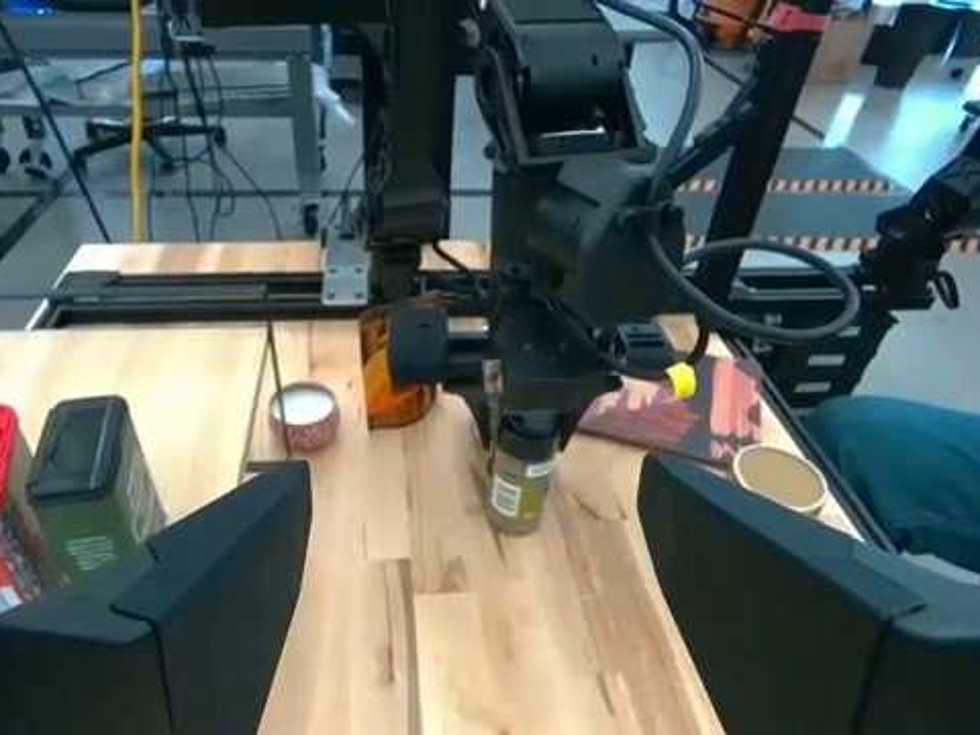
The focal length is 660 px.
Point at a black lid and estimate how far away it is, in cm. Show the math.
Location: (78, 452)
Endpoints: (40, 444), (119, 458)
Size in the image = √((119 - 40)² + (458 - 444)²) = 80 px
True size ≈ 3.2 cm
Depth = focal length × true size / size in the image = 660 × 3.2 / 80 = 26.4 cm
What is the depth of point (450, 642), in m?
0.448
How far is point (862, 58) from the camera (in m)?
3.805
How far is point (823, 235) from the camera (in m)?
2.404
